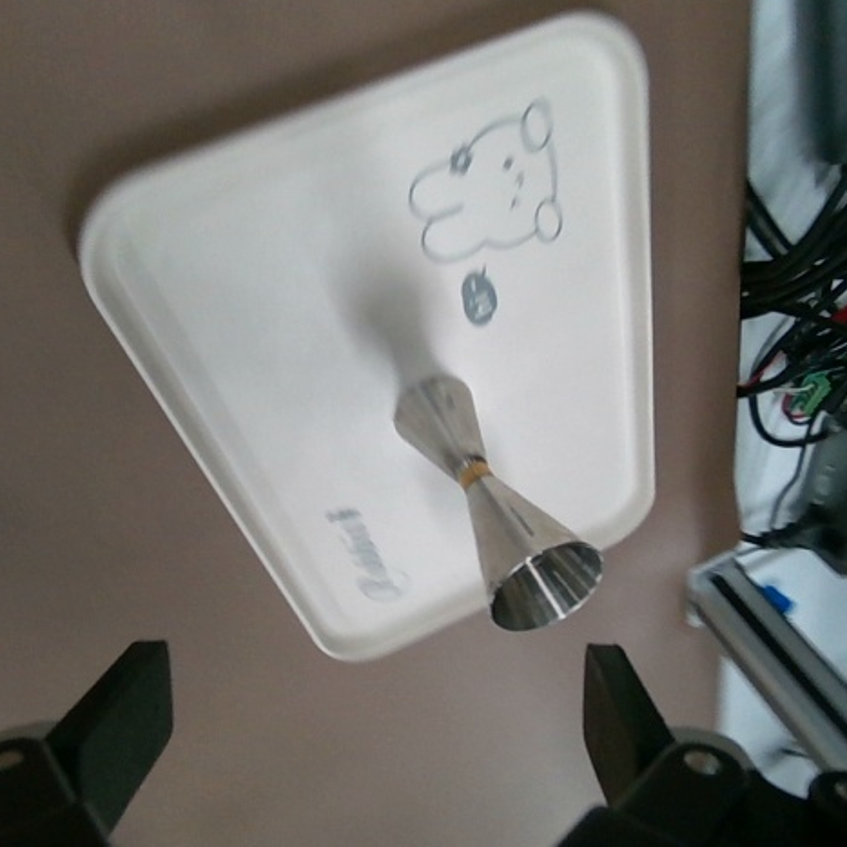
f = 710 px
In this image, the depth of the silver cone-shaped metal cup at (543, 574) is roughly 26.2 cm.
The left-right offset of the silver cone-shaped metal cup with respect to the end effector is 5.6 cm right.
